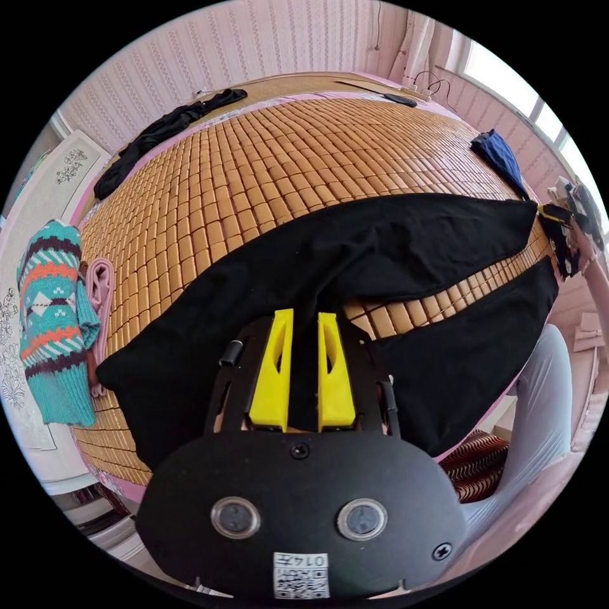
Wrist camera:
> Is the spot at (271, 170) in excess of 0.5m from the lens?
No
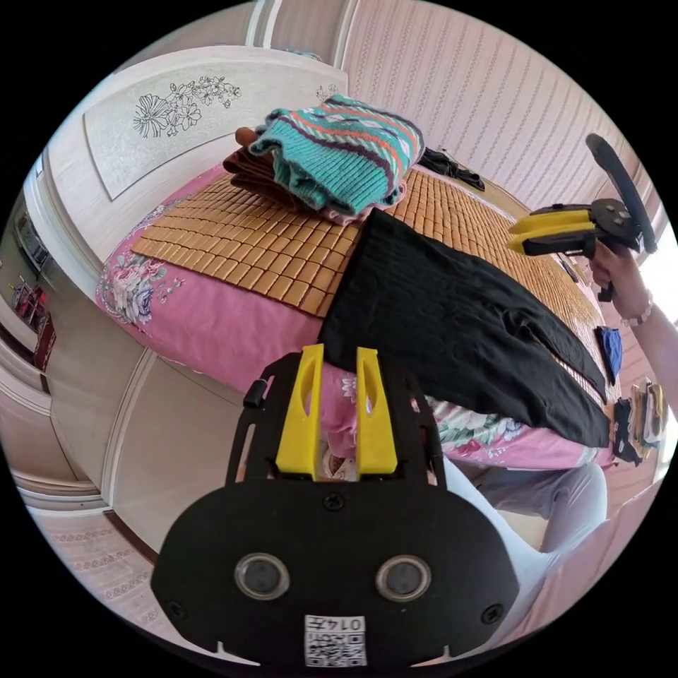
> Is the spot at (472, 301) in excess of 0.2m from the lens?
Yes
